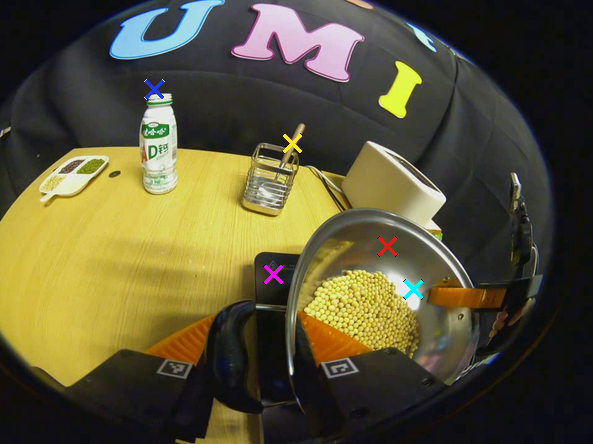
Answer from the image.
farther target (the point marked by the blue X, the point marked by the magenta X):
The point marked by the blue X
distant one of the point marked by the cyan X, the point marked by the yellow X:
The point marked by the yellow X
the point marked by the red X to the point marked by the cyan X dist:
91 millimetres
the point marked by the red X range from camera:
239 millimetres
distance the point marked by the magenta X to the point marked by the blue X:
598 millimetres
